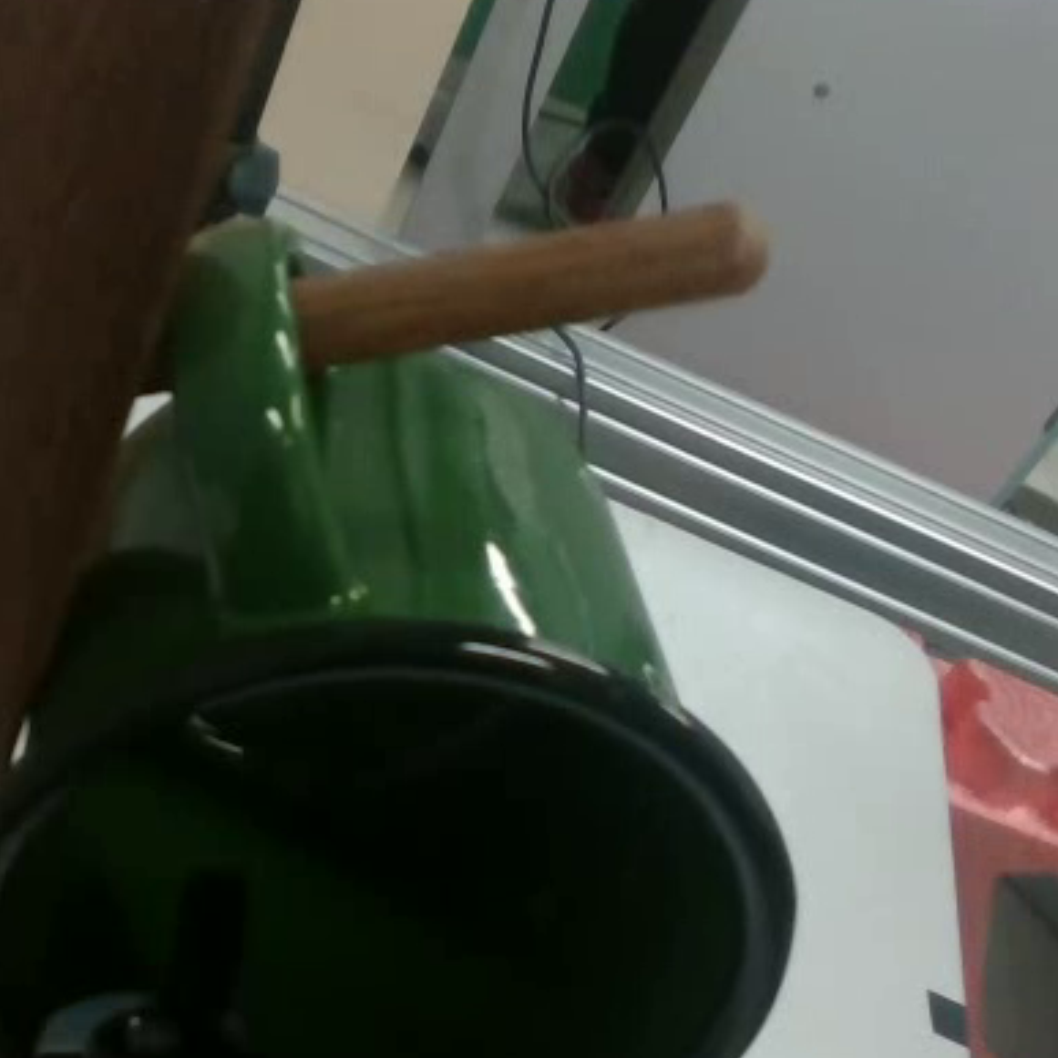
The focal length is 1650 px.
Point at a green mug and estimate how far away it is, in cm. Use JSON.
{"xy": [460, 731], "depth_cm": 22.0}
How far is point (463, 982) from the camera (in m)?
0.218
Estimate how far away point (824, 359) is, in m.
1.068
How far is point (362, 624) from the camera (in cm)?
15.3
